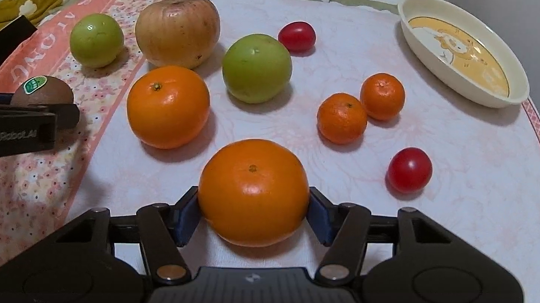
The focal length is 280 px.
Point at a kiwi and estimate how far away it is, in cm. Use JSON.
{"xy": [42, 89], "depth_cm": 16.1}
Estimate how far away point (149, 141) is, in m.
0.172
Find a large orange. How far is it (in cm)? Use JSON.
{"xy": [252, 186], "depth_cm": 11.1}
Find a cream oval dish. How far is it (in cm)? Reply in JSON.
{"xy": [462, 51], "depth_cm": 27.5}
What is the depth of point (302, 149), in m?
0.194
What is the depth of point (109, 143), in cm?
19.3
